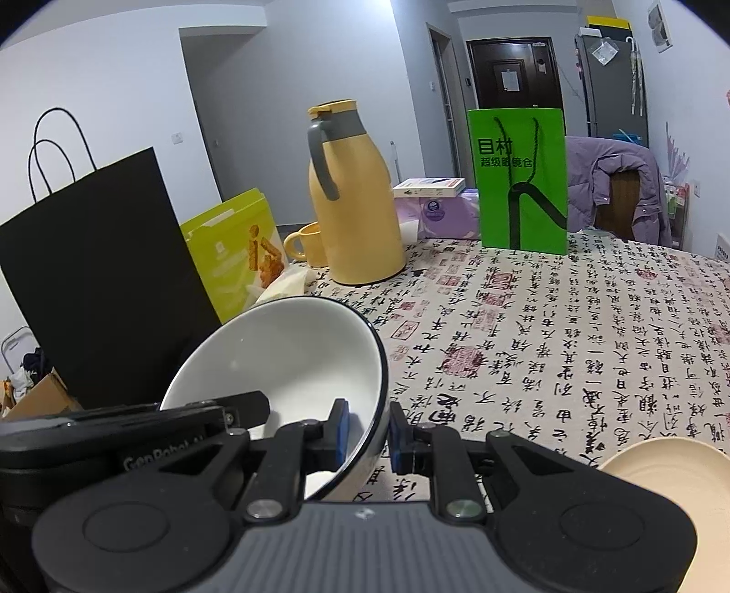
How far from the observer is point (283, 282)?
1.993ft

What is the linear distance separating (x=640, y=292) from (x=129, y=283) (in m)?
0.774

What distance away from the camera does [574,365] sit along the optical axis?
343 millimetres

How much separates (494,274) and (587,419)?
330 millimetres

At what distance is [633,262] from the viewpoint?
50.1 cm

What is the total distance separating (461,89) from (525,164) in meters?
4.166

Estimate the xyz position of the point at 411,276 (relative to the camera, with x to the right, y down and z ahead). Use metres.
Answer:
(0.081, -0.096, 0.604)

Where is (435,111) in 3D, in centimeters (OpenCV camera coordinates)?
(69.8, -217.3, 283.5)

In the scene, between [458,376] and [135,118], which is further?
[135,118]

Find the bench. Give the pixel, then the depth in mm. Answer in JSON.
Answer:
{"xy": [570, 329], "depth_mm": 396}

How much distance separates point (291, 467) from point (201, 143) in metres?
3.113

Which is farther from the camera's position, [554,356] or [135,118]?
[135,118]

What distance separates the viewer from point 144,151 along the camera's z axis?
356 millimetres

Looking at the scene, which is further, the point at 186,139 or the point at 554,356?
the point at 186,139

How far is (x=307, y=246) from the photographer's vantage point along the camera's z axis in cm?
71.5

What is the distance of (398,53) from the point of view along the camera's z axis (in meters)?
2.149

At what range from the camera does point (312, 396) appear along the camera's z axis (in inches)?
6.82

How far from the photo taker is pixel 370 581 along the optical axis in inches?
1.53
